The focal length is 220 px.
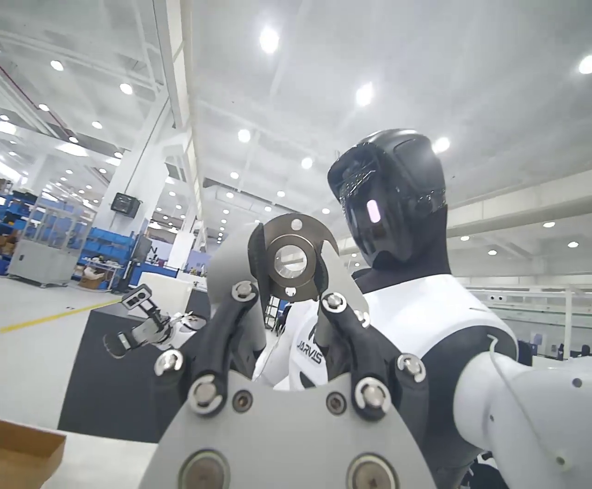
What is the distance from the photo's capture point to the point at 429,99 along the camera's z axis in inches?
131.73

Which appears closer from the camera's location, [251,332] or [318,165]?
[251,332]

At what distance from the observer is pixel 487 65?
104.72 inches

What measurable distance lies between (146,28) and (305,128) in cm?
312.5

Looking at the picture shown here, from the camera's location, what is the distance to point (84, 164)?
5.88m

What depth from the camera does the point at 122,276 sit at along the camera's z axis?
18.440 ft

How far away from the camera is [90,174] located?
601.5 cm

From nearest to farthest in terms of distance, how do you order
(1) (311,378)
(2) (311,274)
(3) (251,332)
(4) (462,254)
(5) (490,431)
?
(3) (251,332) → (2) (311,274) → (5) (490,431) → (1) (311,378) → (4) (462,254)

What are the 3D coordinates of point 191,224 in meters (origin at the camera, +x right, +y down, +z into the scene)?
(-3.333, -0.792, 7.532)

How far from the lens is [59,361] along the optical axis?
2.04 meters

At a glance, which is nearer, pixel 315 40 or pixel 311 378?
pixel 311 378

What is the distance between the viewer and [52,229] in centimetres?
437.6

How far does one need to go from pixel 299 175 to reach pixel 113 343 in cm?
588.5

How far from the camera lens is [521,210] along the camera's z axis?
3.76 meters

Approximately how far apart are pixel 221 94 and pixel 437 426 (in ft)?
17.74

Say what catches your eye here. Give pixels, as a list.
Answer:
- round metal flange (291, 264)

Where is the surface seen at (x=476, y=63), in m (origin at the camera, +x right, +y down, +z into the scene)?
(2.550, -2.488, 2.694)

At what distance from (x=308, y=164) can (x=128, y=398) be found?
17.216 ft
